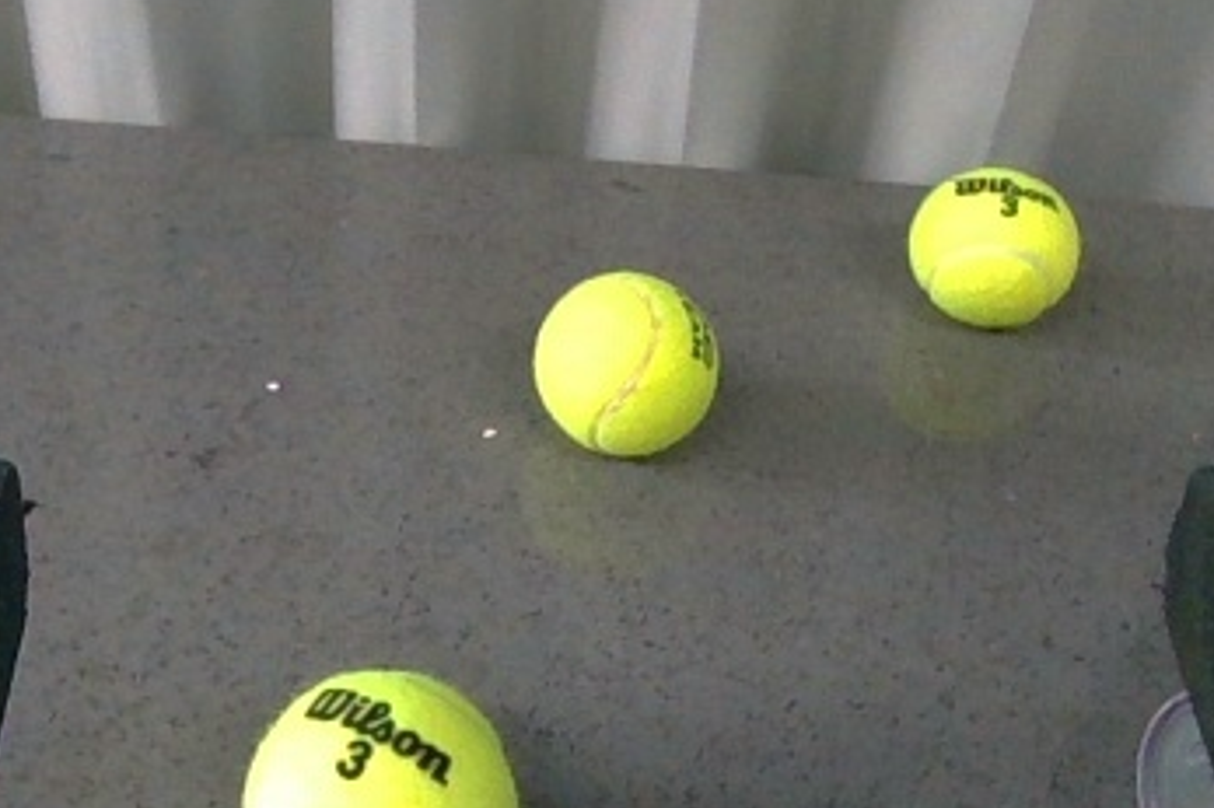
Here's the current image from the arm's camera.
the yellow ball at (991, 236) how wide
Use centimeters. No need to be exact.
7 centimeters.
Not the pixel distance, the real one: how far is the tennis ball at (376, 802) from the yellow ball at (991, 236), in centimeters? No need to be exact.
37 centimeters.
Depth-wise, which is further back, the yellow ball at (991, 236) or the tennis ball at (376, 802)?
The yellow ball.
